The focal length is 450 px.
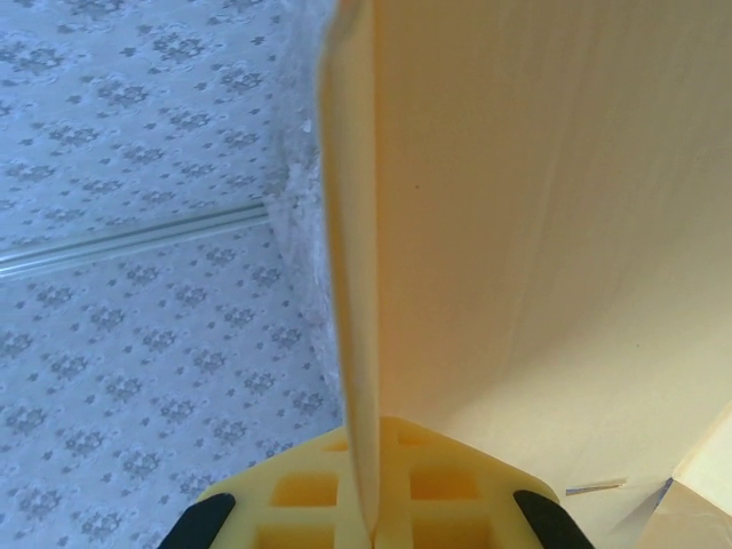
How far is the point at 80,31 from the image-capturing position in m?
0.401

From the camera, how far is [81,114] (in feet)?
1.597

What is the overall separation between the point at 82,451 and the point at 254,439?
0.787 feet

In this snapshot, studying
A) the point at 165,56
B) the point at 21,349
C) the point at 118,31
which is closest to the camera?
the point at 118,31

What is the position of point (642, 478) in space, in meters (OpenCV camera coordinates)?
(0.086, 0.064, 0.139)

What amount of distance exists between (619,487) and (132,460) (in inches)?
27.21

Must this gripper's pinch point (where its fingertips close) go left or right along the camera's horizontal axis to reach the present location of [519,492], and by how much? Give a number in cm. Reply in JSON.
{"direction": "right", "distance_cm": 2.0}

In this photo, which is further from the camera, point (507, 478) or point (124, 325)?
point (124, 325)

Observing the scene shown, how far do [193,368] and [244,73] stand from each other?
0.450 m

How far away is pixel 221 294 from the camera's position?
76.2 centimetres

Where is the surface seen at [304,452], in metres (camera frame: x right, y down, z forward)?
(-0.011, 0.030, 0.076)

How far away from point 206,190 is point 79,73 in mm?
289

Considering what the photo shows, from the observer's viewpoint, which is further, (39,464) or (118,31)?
(39,464)

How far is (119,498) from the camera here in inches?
24.67

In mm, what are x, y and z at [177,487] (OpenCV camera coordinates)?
(-278, 312, 649)

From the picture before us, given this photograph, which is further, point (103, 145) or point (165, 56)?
point (103, 145)

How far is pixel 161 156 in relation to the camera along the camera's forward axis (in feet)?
1.973

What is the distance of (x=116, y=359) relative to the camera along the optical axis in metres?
0.687

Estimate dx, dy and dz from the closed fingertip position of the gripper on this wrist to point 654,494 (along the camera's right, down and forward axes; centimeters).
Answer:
(9.2, 3.5, 4.9)

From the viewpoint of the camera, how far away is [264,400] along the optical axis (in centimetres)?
71.9

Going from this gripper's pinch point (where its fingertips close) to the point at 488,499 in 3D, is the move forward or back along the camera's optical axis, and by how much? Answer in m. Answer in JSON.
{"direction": "back", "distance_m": 0.032}

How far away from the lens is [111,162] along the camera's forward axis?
1.896 ft

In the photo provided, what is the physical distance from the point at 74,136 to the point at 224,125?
0.567ft

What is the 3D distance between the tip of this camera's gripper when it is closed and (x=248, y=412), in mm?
669

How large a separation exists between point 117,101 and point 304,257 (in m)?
0.284

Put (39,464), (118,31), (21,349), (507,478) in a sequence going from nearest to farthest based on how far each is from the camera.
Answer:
(507,478) → (118,31) → (39,464) → (21,349)

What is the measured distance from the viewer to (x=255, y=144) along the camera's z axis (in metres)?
0.654
